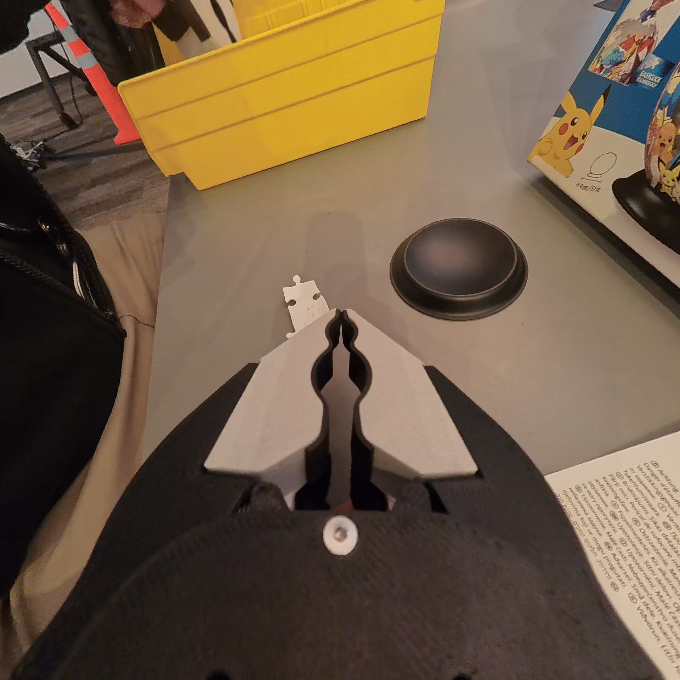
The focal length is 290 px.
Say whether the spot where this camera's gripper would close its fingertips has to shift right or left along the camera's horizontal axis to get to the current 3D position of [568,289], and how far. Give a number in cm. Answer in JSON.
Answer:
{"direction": "right", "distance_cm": 14.4}

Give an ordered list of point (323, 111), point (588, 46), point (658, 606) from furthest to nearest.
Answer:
point (588, 46) > point (323, 111) > point (658, 606)

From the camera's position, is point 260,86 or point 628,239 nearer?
point 628,239

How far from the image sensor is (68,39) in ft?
5.657

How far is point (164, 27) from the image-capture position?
28.5 centimetres

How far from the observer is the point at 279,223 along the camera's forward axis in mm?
269

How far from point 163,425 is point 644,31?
354 mm

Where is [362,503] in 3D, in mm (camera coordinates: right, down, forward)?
(11, 82, 144)

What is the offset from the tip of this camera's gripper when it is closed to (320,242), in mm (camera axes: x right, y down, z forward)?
(-17, -69, 93)

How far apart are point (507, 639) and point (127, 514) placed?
0.067m

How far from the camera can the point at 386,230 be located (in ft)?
0.779

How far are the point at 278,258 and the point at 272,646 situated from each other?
0.782ft

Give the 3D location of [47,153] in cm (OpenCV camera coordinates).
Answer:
(-231.3, -147.4, 226.0)

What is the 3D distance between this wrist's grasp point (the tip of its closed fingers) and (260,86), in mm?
238

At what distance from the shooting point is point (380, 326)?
19.4 cm

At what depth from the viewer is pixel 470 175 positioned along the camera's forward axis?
25.0 centimetres

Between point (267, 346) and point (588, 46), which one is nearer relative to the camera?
point (267, 346)

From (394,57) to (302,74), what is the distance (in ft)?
0.274

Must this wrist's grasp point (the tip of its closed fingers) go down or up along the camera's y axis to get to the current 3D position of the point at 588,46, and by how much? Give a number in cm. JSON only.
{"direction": "up", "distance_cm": 31.1}

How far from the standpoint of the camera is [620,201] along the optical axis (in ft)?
0.561

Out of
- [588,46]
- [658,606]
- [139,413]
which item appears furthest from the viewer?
[588,46]

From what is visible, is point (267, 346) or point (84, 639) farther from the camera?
point (267, 346)

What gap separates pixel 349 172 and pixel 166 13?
0.751 ft

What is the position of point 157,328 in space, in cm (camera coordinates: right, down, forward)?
(-14.8, -0.9, 23.0)

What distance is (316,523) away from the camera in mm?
51

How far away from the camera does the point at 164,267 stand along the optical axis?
0.877 ft

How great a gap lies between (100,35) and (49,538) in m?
1.949
